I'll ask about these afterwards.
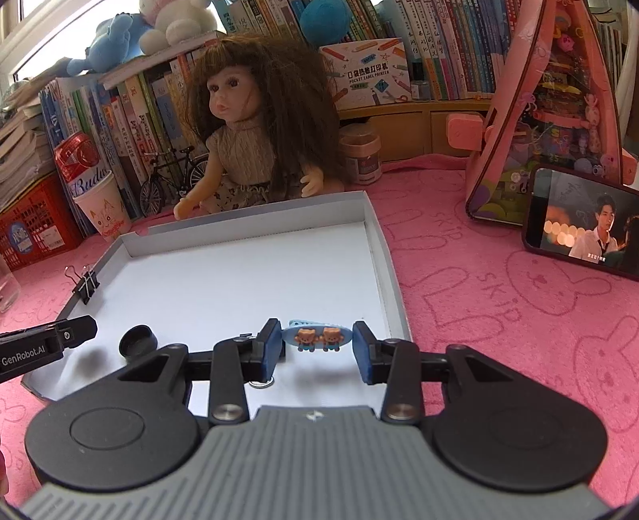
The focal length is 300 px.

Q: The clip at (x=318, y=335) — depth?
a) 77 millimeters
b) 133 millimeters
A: b
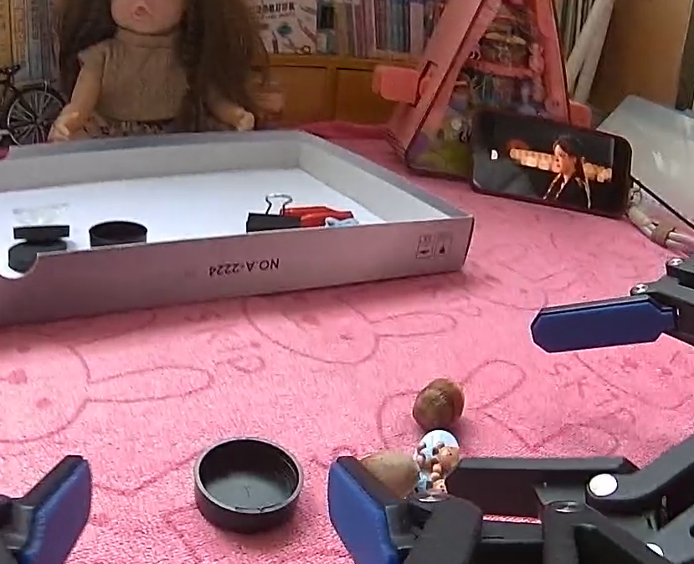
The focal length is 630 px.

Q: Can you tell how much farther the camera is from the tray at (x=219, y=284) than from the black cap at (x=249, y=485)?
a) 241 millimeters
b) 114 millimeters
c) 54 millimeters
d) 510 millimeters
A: b
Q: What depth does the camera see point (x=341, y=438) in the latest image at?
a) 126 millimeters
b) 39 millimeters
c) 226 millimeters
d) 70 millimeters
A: c
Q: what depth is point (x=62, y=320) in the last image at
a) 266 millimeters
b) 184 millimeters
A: a
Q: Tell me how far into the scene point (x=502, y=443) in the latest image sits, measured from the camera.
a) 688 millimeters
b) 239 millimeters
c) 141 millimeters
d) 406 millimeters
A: b
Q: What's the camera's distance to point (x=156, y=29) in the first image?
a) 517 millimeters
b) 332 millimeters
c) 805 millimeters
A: b
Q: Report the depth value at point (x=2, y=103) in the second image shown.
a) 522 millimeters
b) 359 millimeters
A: a
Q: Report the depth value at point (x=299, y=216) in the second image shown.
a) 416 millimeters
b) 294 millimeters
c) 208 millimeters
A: a
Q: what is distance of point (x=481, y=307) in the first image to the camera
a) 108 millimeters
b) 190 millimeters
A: b
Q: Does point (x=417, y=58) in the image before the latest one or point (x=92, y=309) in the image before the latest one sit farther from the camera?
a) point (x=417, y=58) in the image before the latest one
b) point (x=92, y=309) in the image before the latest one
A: a
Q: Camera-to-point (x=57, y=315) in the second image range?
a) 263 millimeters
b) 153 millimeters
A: a
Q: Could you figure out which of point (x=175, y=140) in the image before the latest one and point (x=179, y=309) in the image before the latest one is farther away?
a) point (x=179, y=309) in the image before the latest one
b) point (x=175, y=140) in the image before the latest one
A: b
